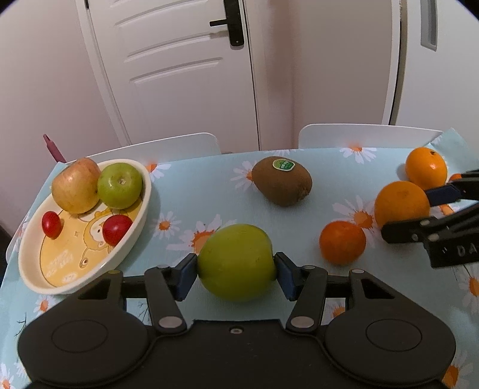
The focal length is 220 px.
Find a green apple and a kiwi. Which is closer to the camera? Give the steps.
Green apple: at (236, 262), depth ~ 12.5 cm
Kiwi: at (281, 185), depth ~ 20.1 cm
Depths: 12.5 < 20.1
Answer: green apple
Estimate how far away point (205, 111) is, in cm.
109.9
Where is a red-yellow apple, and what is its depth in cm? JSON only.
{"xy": [76, 190], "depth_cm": 21.0}
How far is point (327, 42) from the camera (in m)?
0.453
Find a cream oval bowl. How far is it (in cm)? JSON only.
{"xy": [136, 227], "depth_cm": 18.2}
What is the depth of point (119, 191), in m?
0.210
